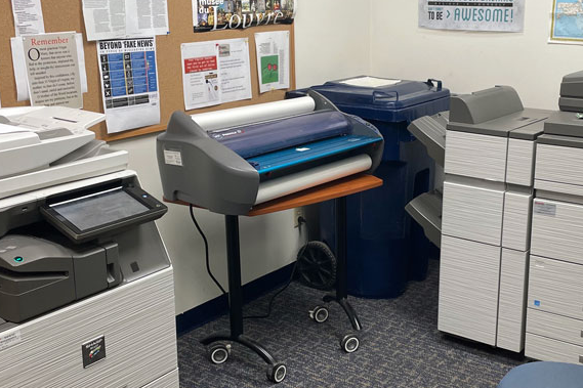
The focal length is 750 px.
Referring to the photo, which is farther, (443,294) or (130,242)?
(443,294)

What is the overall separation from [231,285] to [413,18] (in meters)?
1.82

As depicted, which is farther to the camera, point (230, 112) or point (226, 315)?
point (226, 315)

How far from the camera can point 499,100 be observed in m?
3.02

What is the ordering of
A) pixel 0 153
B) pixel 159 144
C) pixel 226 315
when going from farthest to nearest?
pixel 226 315 → pixel 159 144 → pixel 0 153

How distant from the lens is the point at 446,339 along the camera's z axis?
10.4 feet

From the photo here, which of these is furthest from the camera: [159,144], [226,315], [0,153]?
[226,315]

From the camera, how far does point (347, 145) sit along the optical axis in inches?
113

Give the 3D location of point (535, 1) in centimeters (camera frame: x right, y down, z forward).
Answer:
(112, -89, 346)

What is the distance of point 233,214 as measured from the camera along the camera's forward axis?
2587mm

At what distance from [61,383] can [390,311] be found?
1.91m

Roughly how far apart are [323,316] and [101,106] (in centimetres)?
134

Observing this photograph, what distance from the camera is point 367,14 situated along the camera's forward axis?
404 cm

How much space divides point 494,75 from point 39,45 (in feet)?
7.09

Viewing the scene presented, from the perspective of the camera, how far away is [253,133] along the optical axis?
107 inches

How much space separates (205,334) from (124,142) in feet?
3.05

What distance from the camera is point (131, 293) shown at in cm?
199

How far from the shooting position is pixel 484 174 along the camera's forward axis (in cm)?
286

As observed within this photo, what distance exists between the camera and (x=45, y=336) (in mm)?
1795

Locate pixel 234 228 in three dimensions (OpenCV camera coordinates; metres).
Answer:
(-0.22, 0.13, 2.83)

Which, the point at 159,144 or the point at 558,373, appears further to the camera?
the point at 159,144

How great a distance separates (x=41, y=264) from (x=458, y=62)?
262 cm

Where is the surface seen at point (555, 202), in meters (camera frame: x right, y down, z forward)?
(0.97, 0.03, 2.71)
